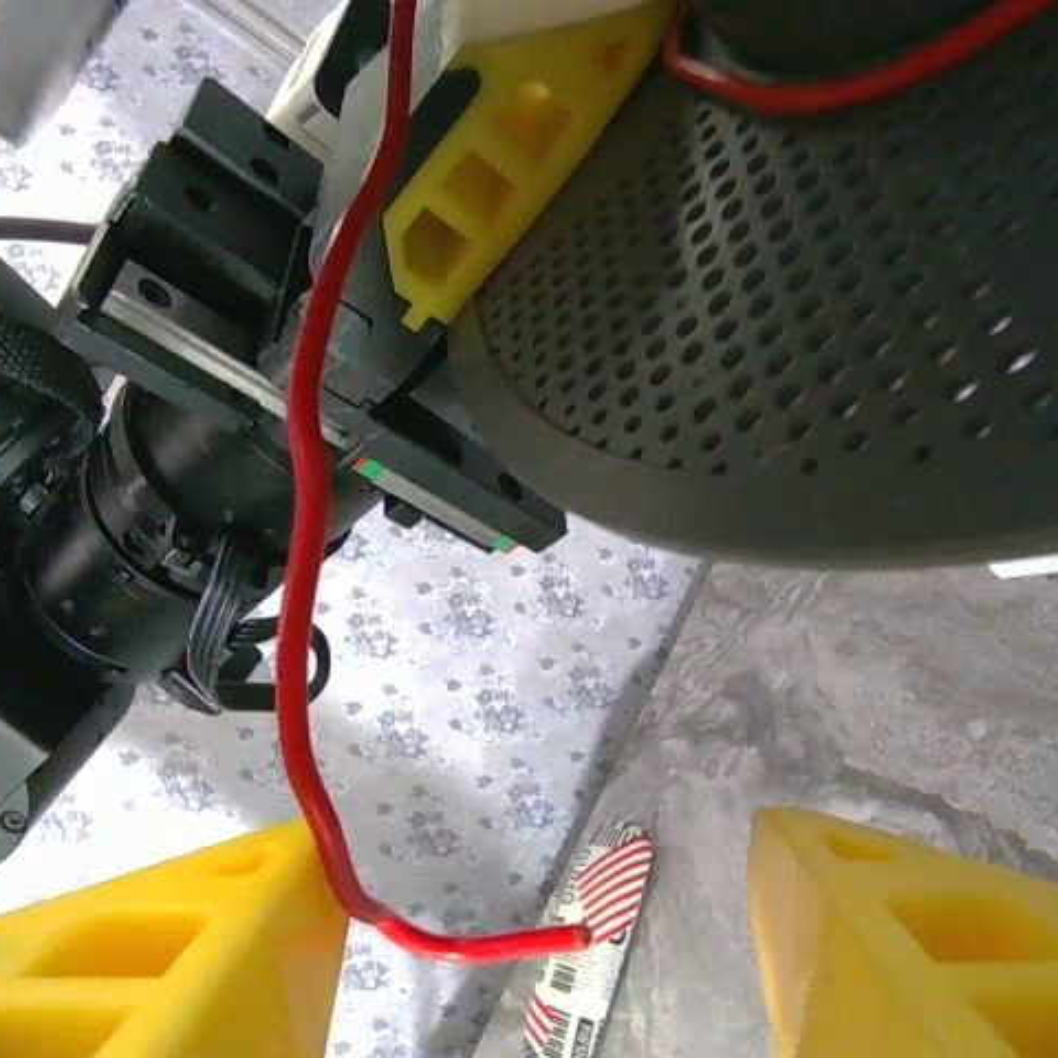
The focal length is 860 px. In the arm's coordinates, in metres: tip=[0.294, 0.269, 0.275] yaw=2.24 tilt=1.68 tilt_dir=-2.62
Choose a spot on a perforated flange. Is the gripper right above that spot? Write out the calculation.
Perforated flange: pixel (867, 287)
Spot straight below the gripper: (548, 855)
Offset right in the picture ≈ 0.066 m
Offset up in the picture ≈ 0.004 m
Picture right, in the arm's axes = (cos(yaw), sin(yaw)) = (cos(2.24), sin(2.24)) = (-0.620, 0.784)
Picture up, in the arm's axes = (-sin(yaw), cos(yaw)) = (-0.784, -0.620)
Move = offset right * picture right + offset up * picture up = 0.066 * (-0.620, 0.784) + 0.004 * (-0.784, -0.620) = (-0.044, 0.049) m
Goal = tip + move = (0.294, 0.269) + (-0.044, 0.049) = (0.250, 0.318) m
Distance to move = sqrt((-0.044)^2 + 0.049^2) = 0.066 m
Lined up (within 0.02 m)? 0.066 >= 0.02, so no
